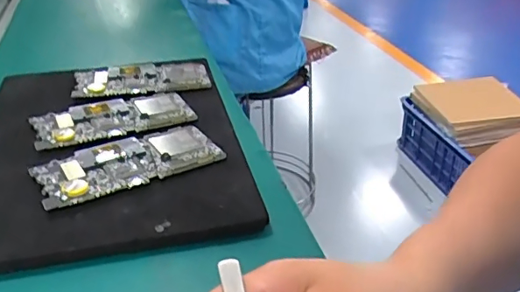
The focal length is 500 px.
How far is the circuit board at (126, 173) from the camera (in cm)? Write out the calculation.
Endpoints: (41, 190), (212, 141)
Physical span ≈ 15.6 cm
Apparent span = √((212 - 41)² + (190 - 141)²) = 178 px
Depth = focal length × physical span / apparent span = 500 × 15.6 / 178 = 43.8 cm
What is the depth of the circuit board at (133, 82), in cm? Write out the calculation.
Endpoints: (75, 83), (208, 74)
Physical span ≈ 15.6 cm
Apparent span = √((208 - 75)² + (83 - 74)²) = 133 px
Depth = focal length × physical span / apparent span = 500 × 15.6 / 133 = 58.6 cm
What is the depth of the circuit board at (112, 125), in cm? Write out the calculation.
Endpoints: (34, 141), (193, 111)
Physical span ≈ 16.5 cm
Apparent span = √((193 - 34)² + (141 - 111)²) = 162 px
Depth = focal length × physical span / apparent span = 500 × 16.5 / 162 = 50.9 cm
